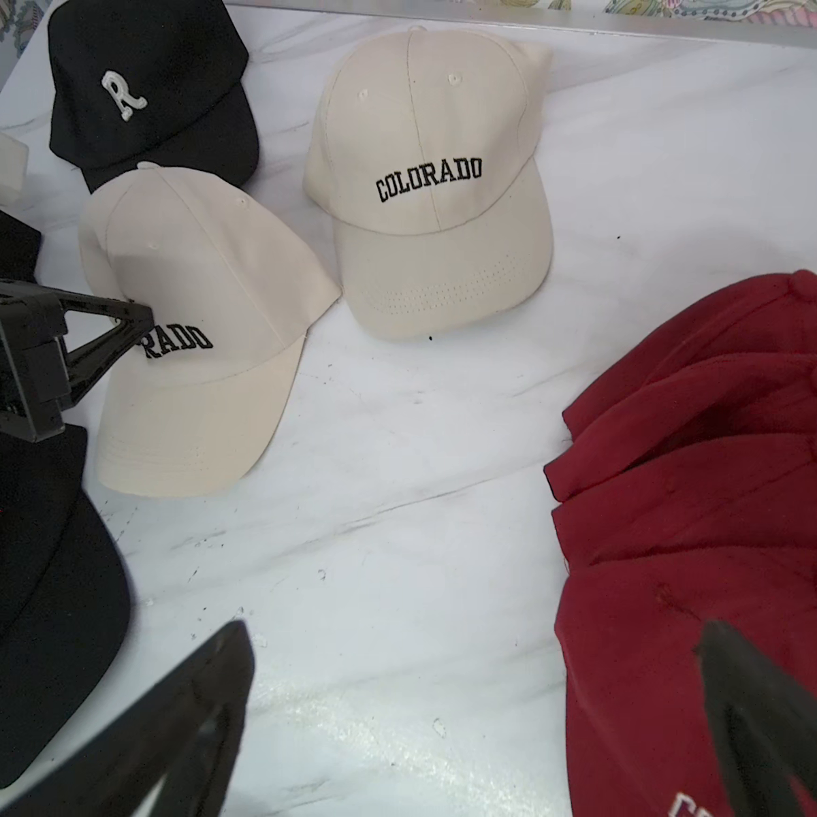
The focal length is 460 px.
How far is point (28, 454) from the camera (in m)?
0.344
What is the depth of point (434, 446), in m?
0.333
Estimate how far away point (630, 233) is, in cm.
35.1
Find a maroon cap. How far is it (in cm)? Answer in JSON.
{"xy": [754, 393], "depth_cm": 21.1}
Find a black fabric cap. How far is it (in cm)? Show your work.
Position in the image: (164, 49)
Opposite edges: (55, 95), (244, 93)
Size in pixels = √((244 − 55)² + (95 − 93)²) = 189 px
Physical size ≈ 17.2 cm
Distance = focal length × physical size ÷ size in pixels = 460 × 17.2 ÷ 189 = 41.9 cm
